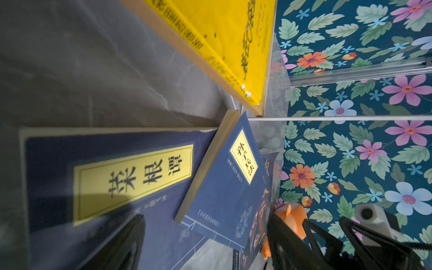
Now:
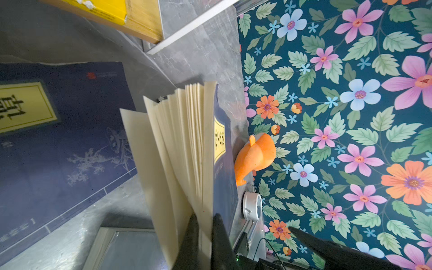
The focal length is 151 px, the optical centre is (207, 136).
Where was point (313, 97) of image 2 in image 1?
[354, 184]
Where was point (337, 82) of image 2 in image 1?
[383, 177]
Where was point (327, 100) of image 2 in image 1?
[369, 191]
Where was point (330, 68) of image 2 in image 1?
[377, 162]
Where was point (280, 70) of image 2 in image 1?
[322, 146]
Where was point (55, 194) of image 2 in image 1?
[169, 249]
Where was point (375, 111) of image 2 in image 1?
[425, 223]
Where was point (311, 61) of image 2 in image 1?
[357, 148]
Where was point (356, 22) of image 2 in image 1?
[408, 129]
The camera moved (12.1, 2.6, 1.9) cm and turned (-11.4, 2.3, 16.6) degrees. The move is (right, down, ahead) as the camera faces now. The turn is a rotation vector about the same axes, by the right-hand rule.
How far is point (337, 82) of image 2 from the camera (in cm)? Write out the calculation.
Match in image 1: (383, 177)
Lens distortion: small
With the camera's turn undone = (383, 177) rotated by (11.4, -2.3, -16.6) degrees = (369, 97)
Parallax in x = 369 − 337 = 32 px
Pixels from centre = 369 − 207 = 162 px
Depth = (focal length × move right − pixels from centre × move ahead) / parallax = (151 × 12.1 − 162 × 1.9) / 32 = (1827.1 − 307.8) / 32 = 1519.3 / 32 = 47.5 cm
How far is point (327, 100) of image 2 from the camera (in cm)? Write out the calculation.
Match in image 1: (369, 191)
Lens distortion: small
With the camera's turn undone = (369, 191) rotated by (11.4, -2.3, -16.6) degrees = (358, 114)
Parallax in x = 358 − 327 = 31 px
Pixels from centre = 358 − 207 = 151 px
Depth = (focal length × move right − pixels from centre × move ahead) / parallax = (151 × 12.1 − 151 × 1.9) / 31 = (1827.1 − 286.9) / 31 = 1540.2 / 31 = 49.7 cm
